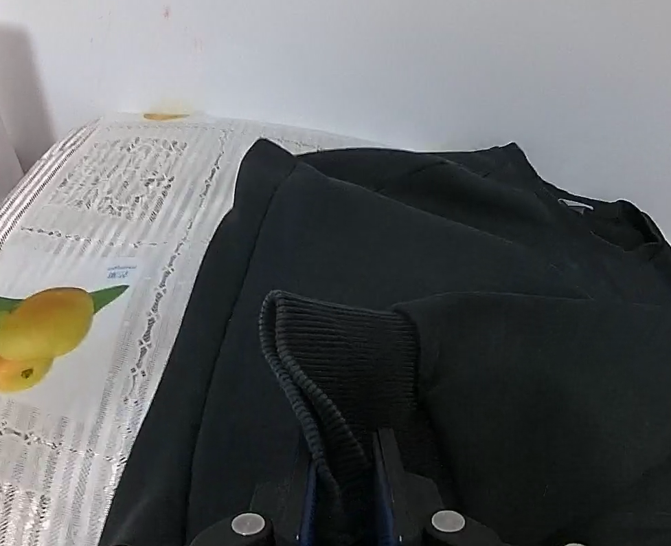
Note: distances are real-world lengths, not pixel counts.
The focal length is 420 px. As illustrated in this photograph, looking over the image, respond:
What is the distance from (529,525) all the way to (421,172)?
0.223 m

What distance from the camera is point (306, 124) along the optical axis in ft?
1.105

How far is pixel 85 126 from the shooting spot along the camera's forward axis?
302mm

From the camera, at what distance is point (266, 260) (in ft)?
0.640

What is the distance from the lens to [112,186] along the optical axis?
0.244m

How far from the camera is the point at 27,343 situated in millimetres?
156

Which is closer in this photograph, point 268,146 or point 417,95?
point 268,146

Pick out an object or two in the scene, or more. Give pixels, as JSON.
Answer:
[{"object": "sleeve", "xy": [588, 366]}]

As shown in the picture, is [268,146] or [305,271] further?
[268,146]

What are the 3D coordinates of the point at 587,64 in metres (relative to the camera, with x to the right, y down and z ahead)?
(0.208, -0.184, 0.281)

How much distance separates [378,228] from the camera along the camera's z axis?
0.732 ft

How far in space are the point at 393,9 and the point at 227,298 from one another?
0.245m

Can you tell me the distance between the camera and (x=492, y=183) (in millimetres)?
297

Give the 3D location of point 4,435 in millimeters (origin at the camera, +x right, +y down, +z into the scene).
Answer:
(-138, 61, 125)

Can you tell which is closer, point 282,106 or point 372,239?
point 372,239

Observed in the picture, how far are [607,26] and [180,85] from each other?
1.167 feet

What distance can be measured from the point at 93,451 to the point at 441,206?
24.1cm

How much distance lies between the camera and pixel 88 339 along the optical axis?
0.166m
